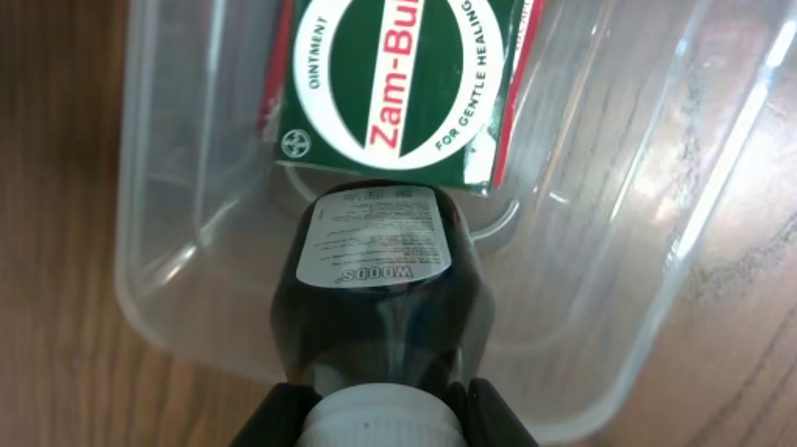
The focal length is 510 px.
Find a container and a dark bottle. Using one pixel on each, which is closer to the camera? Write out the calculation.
Container: pixel (666, 36), depth ~ 18.8 cm
Dark bottle: pixel (382, 299), depth ~ 9.7 cm
Depths: 9.7 < 18.8
Closer to the camera: dark bottle
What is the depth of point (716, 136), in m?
0.198
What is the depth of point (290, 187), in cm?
21.9
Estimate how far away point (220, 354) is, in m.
0.250
